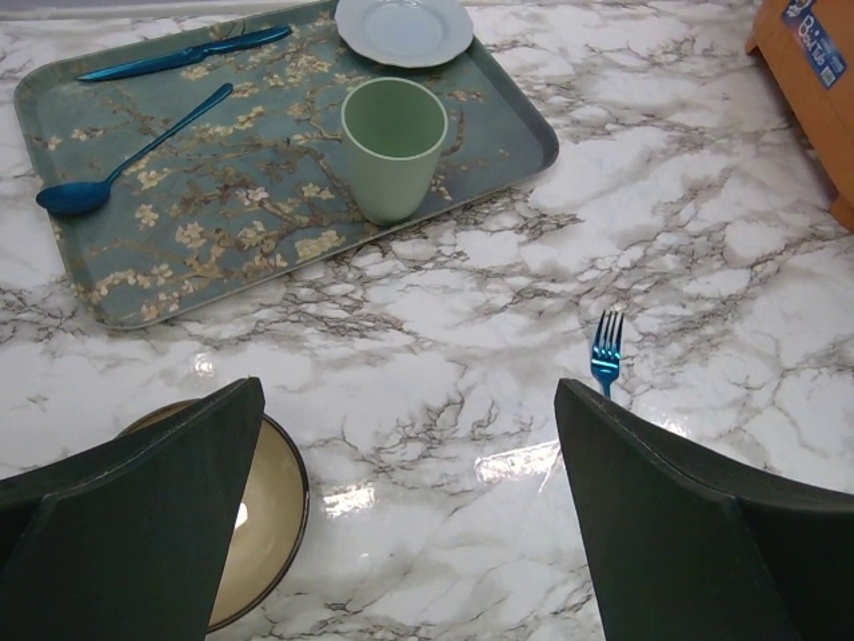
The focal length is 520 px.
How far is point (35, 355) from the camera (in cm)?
38.8
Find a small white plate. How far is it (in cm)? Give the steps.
Location: (410, 34)
Edges: (340, 34), (473, 34)
Size in pixels = 473 - 340 = 133 px
Physical size ≈ 14.2 cm
Distance = focal length · physical size / size in pixels = 520 · 14.2 / 133 = 55.5 cm
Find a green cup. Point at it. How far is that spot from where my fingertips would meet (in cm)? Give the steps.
Where the fingertips would meet: pixel (408, 393), depth ≈ 14.9 cm
Green cup: pixel (392, 119), depth ≈ 41.5 cm
Ahead = object depth - fingertip depth = 41.5 - 14.9 = 26.6 cm
Right of the fingertips ≈ -2.4 cm
Down from the fingertips ≈ -18.4 cm
Distance = √(ahead² + right² + down²) = √(26.6² + (-2.4)² + (-18.4)²) = 32.4 cm
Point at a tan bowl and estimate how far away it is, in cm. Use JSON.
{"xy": [274, 506], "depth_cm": 35.1}
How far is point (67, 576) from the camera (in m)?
0.071
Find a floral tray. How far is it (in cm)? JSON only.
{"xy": [242, 200], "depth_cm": 46.1}
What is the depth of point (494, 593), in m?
0.350
